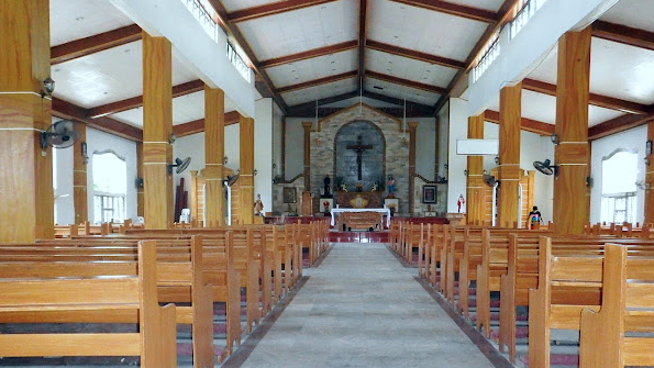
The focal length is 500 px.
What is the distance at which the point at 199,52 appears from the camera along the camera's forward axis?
1074 cm

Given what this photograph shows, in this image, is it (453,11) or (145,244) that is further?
(453,11)

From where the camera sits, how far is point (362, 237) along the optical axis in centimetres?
1483

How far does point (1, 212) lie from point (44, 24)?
6.88ft

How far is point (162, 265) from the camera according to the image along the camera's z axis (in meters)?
2.55

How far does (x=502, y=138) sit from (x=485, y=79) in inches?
107

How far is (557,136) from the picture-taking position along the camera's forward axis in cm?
809

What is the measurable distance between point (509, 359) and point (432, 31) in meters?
11.4

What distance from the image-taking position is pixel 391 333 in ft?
12.8

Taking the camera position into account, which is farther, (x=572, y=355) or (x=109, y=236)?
(x=109, y=236)

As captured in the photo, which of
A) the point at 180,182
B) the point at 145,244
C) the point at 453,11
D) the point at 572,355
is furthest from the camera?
the point at 180,182

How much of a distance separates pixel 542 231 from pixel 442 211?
615 inches

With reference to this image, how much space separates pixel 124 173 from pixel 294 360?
1651cm

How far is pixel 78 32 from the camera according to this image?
9.39m

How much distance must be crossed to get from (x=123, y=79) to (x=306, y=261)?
7.33 m

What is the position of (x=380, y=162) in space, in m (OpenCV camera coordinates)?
(2.51, -1.02, 23.09)

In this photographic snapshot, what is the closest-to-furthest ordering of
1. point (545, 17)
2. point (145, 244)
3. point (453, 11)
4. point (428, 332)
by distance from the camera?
1. point (145, 244)
2. point (428, 332)
3. point (545, 17)
4. point (453, 11)

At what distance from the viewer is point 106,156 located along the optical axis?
671 inches

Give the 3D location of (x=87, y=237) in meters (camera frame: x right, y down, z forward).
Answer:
(-2.11, 0.47, 4.38)

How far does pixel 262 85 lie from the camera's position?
58.0 ft

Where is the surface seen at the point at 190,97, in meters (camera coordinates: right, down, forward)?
(-4.40, -2.80, 16.05)

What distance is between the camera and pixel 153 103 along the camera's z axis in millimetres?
8547

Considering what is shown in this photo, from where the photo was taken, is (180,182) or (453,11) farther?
(180,182)
